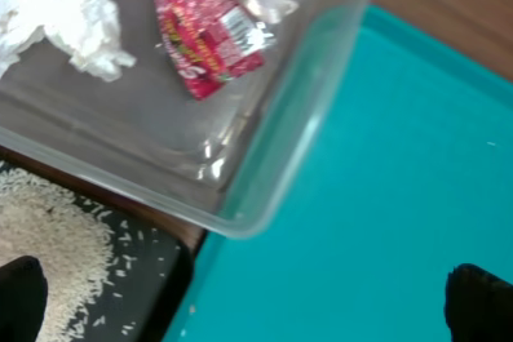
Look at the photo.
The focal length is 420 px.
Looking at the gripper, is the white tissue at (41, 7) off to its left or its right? left
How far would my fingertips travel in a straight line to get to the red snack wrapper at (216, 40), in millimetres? ~228 mm
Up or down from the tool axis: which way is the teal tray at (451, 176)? down
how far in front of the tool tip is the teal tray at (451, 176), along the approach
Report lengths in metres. ~0.240 m
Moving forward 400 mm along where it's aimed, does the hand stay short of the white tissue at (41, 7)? no
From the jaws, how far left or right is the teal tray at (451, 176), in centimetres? 17.7 cm to the right
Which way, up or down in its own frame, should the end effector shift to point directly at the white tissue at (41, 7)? up
